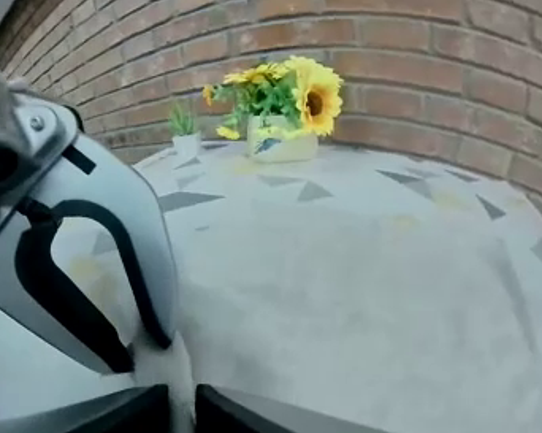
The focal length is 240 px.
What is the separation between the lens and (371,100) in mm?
449

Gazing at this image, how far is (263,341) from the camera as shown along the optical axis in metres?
0.134

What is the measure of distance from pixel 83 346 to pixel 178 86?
605 mm

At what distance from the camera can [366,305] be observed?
16.4 centimetres

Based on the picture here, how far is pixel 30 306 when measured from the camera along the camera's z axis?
0.066 m

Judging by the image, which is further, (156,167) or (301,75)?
(156,167)

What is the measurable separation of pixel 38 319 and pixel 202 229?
186 millimetres

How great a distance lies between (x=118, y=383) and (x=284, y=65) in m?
0.456

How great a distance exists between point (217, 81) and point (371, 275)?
1.641ft

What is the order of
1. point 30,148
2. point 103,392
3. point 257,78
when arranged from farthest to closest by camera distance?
point 257,78 > point 103,392 > point 30,148

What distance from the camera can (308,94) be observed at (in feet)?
1.190

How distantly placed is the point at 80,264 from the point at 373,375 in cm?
27.2

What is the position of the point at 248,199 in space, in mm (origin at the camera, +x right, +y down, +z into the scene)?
(-28, -22, 310)

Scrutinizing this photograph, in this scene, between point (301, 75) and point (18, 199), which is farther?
point (301, 75)

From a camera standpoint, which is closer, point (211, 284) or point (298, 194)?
point (211, 284)

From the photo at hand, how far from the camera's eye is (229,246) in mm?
220

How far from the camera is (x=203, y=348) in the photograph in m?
0.126

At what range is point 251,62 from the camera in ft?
1.557

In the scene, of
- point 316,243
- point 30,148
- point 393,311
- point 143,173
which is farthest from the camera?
point 143,173

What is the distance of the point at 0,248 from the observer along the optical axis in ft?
0.192

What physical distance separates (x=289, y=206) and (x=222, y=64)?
38.9 centimetres

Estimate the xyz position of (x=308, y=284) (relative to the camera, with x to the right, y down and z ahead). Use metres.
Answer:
(0.029, 0.049, 0.180)

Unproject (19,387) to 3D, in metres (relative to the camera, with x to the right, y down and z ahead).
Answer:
(-0.159, 0.109, 0.071)
